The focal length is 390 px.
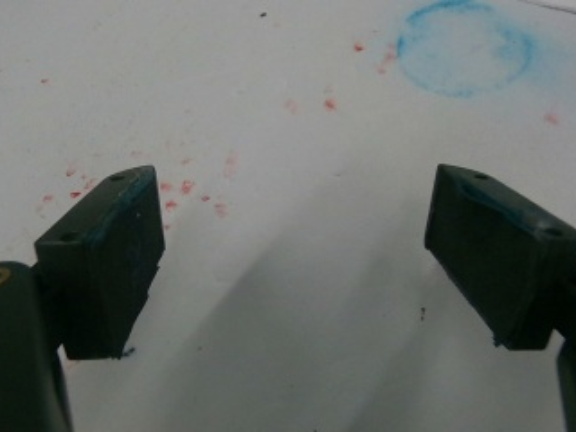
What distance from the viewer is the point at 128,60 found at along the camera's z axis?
0.570 ft

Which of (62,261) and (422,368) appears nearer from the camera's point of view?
(62,261)

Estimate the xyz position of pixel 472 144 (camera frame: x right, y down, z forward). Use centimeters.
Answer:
(5.9, -2.3, 12.6)

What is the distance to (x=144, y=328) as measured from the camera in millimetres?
117

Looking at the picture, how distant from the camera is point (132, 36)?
0.593 ft

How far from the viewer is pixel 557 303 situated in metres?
0.074

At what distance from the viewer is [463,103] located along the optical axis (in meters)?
0.134

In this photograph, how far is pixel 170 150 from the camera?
14.7 cm

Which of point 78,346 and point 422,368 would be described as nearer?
point 78,346

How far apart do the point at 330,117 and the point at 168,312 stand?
86mm

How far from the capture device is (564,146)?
12.1 centimetres

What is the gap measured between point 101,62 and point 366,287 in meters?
0.156

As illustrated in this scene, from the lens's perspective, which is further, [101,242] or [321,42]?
[321,42]

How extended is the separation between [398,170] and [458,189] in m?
0.038

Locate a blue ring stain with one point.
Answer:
(463,47)

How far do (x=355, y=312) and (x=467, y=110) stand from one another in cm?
7.8

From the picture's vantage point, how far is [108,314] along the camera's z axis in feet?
0.248

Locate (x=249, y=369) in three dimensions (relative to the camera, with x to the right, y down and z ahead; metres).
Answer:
(-0.011, 0.043, 0.108)
